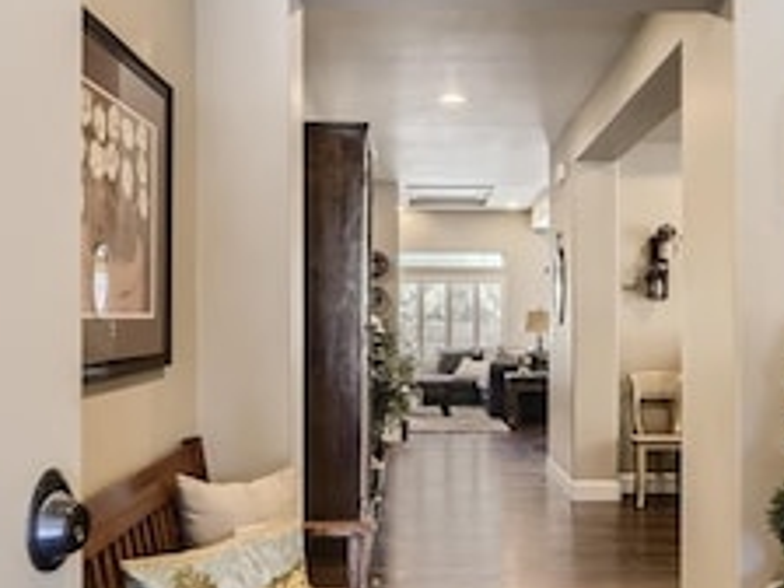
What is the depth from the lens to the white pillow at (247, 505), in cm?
267.6
